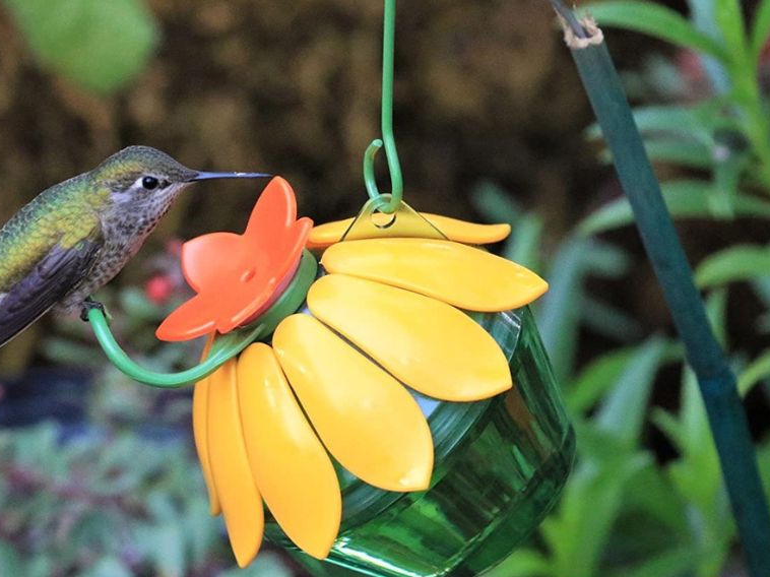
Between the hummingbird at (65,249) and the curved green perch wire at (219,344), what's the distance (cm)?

5.3 cm

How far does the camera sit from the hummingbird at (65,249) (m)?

0.489 m

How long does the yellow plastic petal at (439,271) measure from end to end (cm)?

6.3 cm

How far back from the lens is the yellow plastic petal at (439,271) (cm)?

49.8 cm

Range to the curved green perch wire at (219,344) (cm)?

50.6 cm

